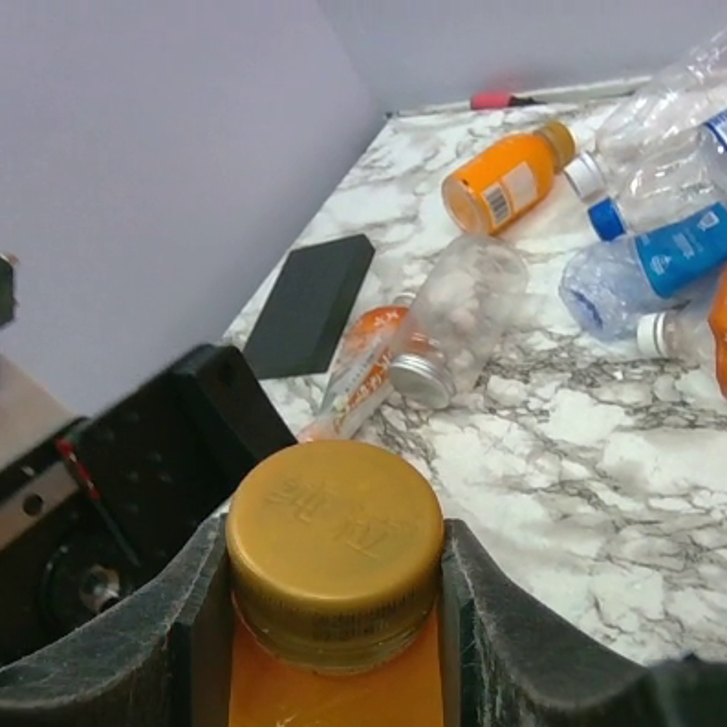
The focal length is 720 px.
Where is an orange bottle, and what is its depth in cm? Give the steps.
Pixel: (504, 182)
Edges: (452, 218), (571, 135)
Apparent span = √((571 − 452)² + (218 − 135)²) = 145 px
True span ≈ 12.7 cm
Distance = focal length × true span / apparent span = 720 × 12.7 / 145 = 63.1 cm
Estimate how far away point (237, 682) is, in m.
0.134
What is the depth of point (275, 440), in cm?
23.2
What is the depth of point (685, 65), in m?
0.561
